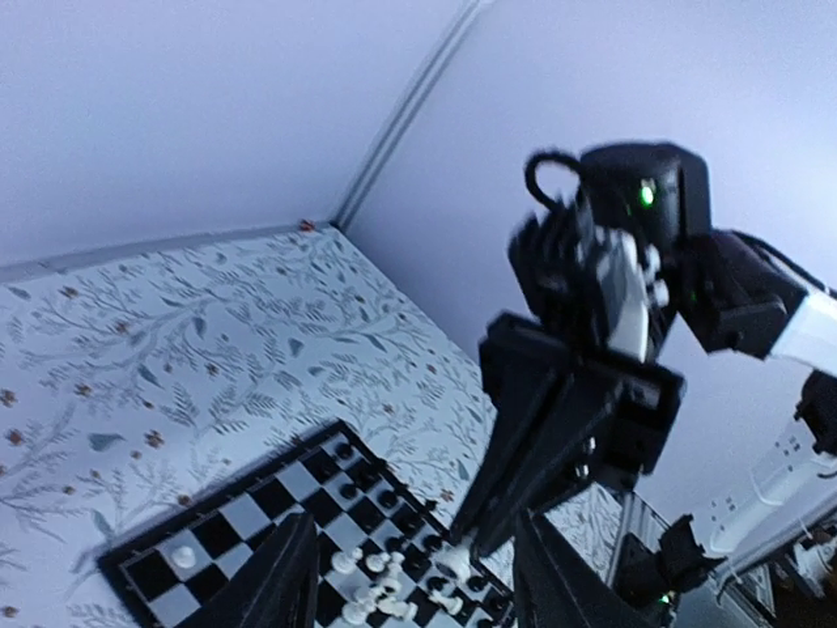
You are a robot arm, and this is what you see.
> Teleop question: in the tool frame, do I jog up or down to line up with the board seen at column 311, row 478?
In the gripper's frame, pointing straight at the board seen at column 311, row 478 requires the gripper to move down.
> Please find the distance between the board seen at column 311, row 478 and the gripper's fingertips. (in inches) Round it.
That's about 13 inches.
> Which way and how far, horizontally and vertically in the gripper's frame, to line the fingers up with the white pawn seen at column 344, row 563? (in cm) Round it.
Move the gripper 6 centimetres to the left and 24 centimetres down.
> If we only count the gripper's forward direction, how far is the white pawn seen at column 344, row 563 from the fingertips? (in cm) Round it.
14 centimetres or so.
